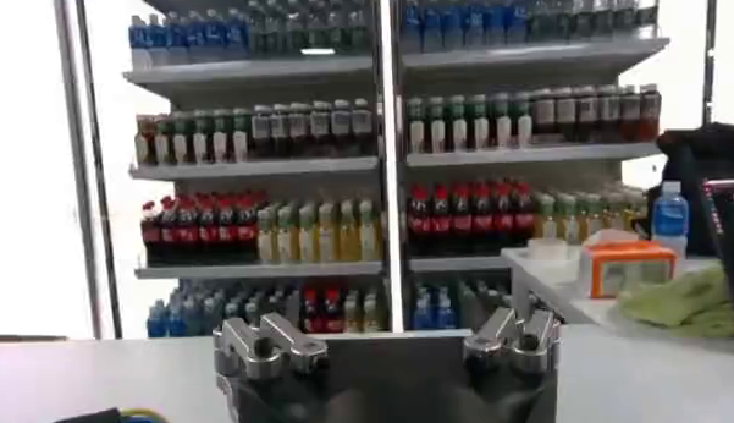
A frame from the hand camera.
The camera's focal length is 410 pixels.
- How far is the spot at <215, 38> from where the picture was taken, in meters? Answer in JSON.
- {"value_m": 1.450}
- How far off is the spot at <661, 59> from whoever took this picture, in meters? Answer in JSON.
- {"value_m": 1.711}
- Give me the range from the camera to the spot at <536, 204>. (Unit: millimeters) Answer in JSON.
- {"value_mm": 1384}
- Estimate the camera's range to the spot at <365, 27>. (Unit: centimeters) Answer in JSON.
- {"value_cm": 140.9}
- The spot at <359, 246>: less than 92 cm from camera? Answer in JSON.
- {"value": false}
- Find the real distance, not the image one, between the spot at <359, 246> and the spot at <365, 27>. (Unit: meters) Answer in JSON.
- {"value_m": 0.759}
